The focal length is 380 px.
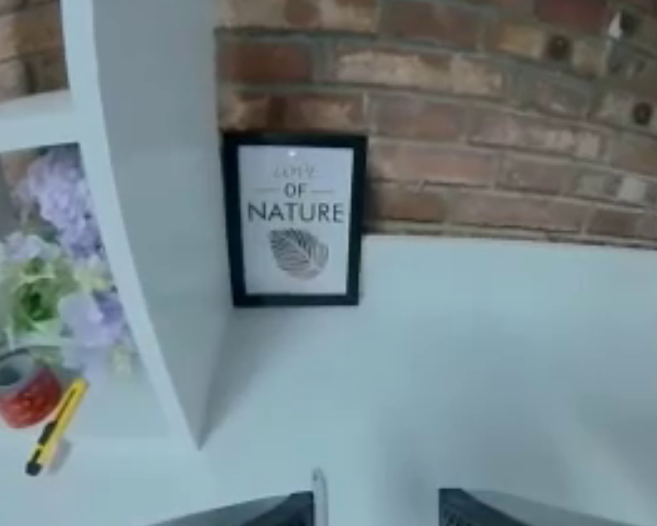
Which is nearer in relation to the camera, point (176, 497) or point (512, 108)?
point (176, 497)

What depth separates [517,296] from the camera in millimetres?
487

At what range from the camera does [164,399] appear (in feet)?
0.824

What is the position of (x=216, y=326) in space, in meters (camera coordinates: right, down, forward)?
(-0.115, 0.064, 0.380)

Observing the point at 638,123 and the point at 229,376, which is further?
the point at 638,123

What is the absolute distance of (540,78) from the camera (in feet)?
1.407

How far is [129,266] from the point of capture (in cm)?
19.9

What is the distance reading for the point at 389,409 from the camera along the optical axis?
1.062 feet

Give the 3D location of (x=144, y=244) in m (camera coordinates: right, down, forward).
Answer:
(-0.107, -0.012, 0.214)

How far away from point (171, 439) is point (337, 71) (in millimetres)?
421

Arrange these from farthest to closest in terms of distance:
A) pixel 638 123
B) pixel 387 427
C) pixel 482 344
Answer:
pixel 638 123, pixel 482 344, pixel 387 427

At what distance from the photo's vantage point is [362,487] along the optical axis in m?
0.257

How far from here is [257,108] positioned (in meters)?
0.448

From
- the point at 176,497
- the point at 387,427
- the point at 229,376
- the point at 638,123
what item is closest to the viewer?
the point at 176,497

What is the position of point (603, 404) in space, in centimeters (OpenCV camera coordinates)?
(28.5, 14.4, 31.5)

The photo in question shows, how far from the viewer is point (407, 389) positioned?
1.130ft

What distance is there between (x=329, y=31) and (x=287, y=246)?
25.3 centimetres

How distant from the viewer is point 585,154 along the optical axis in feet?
1.566

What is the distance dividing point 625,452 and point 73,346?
0.472 meters

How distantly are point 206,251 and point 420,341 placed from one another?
24.2 cm

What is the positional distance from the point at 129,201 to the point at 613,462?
425mm

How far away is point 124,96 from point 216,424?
10.16 inches

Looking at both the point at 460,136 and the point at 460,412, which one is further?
the point at 460,136
